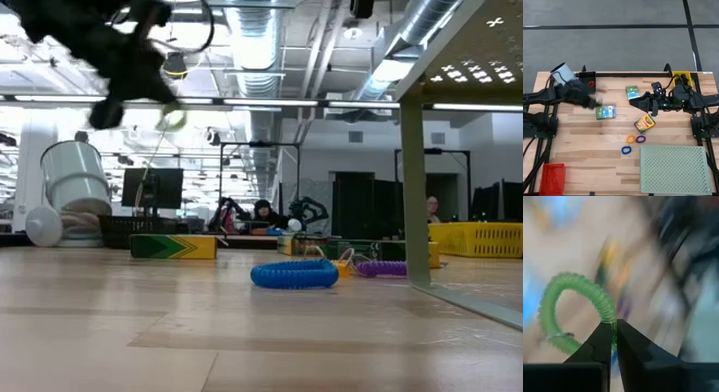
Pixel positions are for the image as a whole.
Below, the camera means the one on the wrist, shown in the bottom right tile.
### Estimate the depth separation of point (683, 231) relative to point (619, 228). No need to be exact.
About 7 in

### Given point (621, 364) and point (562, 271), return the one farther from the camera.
Point (562, 271)

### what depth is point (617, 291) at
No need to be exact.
About 16 in

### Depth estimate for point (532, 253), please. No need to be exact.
About 10 in

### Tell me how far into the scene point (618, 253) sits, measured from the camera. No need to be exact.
About 16 in

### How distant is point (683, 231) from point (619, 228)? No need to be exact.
About 11 in

